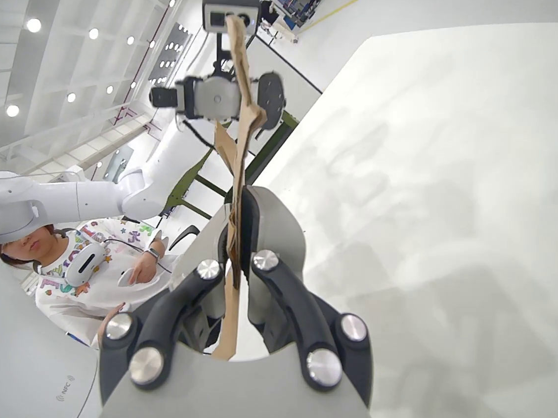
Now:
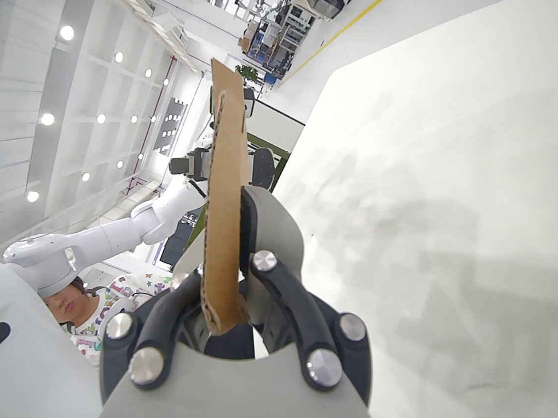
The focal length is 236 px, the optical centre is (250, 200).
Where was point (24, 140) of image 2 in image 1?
[7, 46]
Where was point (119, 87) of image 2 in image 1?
[118, 0]
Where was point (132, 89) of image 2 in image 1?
[132, 4]
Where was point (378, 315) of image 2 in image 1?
hidden
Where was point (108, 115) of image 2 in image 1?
[102, 30]
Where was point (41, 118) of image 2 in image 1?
[27, 23]
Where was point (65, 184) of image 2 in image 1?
[48, 102]
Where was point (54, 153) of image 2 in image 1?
[37, 65]
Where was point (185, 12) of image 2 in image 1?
out of view
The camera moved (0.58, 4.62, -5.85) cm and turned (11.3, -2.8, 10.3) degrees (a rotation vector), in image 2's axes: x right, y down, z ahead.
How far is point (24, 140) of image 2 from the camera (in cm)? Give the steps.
Same point in image 1: (7, 46)
Lens distortion: too large to triangulate
Depth by eye ≈ 387.2 cm
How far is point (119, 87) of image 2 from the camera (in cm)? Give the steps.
Same point in image 1: (118, 0)
Lens distortion: too large to triangulate
Depth by eye ≈ 520.5 cm
